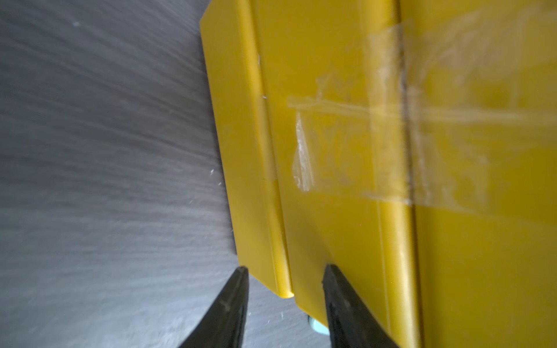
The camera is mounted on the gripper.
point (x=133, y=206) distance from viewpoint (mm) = 135
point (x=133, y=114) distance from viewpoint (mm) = 137
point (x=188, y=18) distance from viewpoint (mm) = 164
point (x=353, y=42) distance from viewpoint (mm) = 65
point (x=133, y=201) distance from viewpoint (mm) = 135
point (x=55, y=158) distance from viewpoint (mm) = 112
